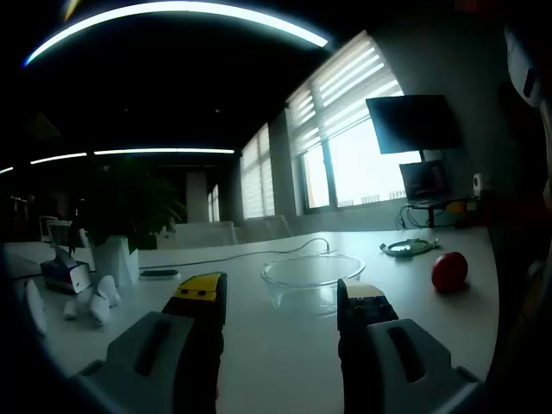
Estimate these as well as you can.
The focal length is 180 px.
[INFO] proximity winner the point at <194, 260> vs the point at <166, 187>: point at <166, 187>
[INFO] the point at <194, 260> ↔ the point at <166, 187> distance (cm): 39
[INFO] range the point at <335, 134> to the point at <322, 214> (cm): 94
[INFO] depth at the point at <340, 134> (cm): 184
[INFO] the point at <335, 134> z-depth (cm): 186
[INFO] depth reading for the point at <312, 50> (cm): 184
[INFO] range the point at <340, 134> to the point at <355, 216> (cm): 89
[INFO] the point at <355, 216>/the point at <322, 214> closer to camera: point at <355, 216>
